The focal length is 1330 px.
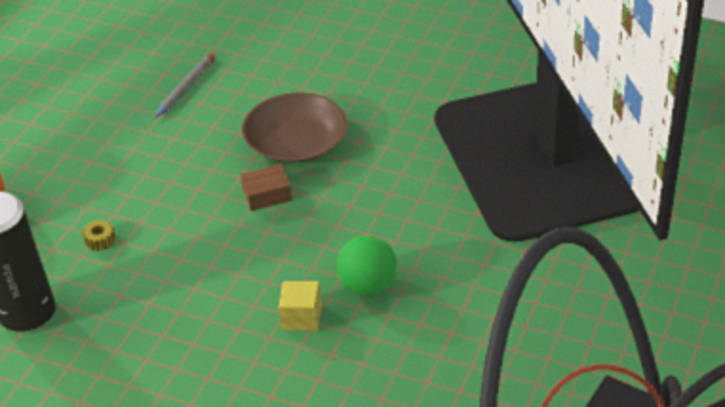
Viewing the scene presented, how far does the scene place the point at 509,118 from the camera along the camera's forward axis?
55.98 inches

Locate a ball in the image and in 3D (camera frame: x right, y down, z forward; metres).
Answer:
[368,265], at (0.006, 0.057, 1.223)

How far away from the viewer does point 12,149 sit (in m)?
1.443

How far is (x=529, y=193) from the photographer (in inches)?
52.64

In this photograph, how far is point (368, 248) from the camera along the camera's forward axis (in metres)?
1.228

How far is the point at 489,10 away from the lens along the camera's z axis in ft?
5.189

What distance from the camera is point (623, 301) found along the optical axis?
94.6 cm

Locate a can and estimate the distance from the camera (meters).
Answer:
(8, 261), 1.187 meters

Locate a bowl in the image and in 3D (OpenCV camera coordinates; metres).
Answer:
(293, 126), at (-0.072, -0.082, 1.440)

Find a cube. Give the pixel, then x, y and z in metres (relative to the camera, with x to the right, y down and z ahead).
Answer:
(299,305), at (-0.056, 0.092, 1.214)

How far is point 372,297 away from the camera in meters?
1.260
